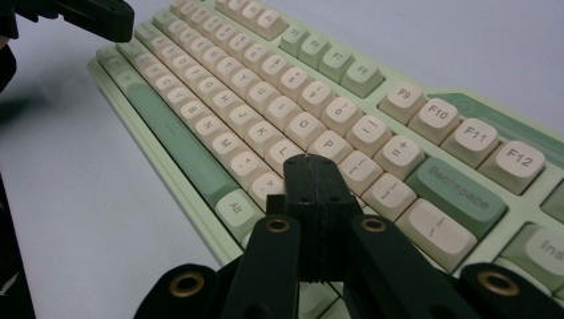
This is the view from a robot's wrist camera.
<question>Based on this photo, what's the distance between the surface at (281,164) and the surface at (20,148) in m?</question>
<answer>0.225</answer>
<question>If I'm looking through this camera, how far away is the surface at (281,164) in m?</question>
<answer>0.147</answer>
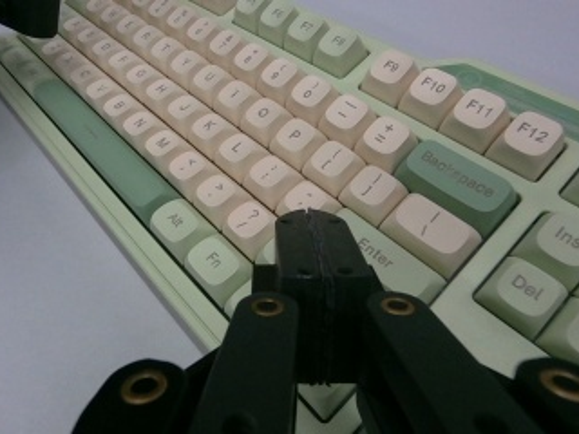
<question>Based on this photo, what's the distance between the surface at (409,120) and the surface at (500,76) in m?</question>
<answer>0.041</answer>
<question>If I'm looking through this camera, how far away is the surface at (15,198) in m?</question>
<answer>0.199</answer>
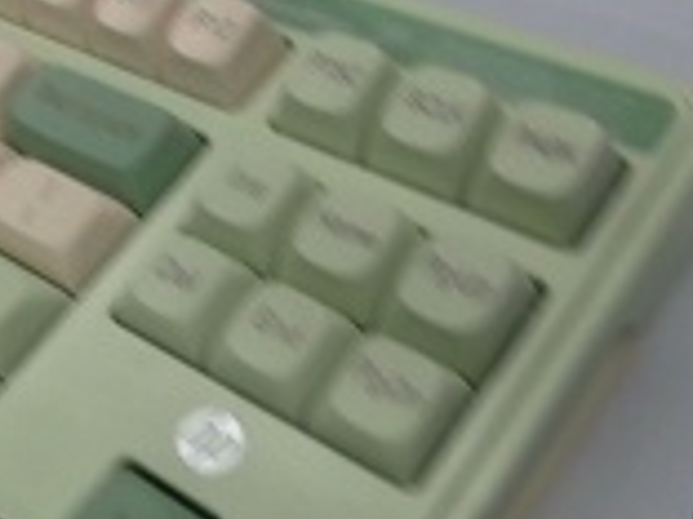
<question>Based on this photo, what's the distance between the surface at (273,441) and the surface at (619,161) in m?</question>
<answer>0.071</answer>
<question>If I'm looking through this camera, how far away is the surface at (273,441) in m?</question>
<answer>0.139</answer>
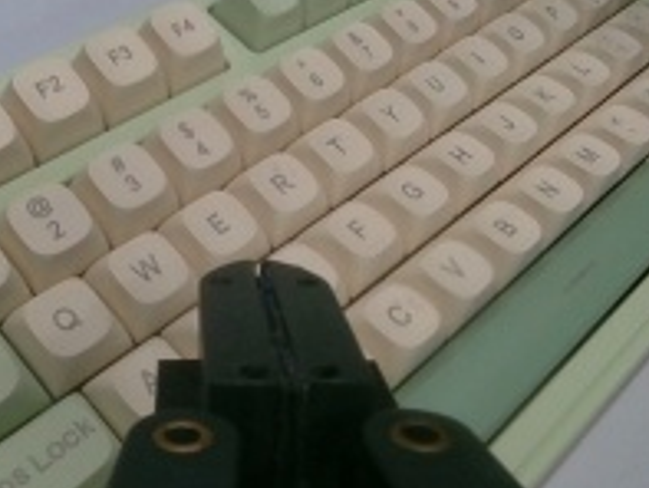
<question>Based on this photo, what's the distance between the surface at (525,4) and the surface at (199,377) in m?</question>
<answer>0.180</answer>
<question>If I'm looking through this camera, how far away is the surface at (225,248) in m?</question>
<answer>0.143</answer>
